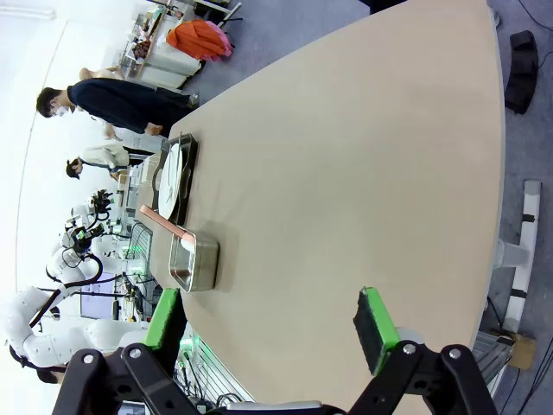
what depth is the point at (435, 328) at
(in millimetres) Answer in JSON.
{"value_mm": 247}
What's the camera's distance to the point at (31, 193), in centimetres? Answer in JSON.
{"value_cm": 363}
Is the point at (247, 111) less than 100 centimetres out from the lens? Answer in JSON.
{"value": true}
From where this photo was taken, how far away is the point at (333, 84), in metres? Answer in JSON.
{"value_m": 0.41}
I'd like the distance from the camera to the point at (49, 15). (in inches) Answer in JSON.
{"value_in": 128}
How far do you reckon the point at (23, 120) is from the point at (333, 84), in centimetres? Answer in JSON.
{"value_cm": 506}
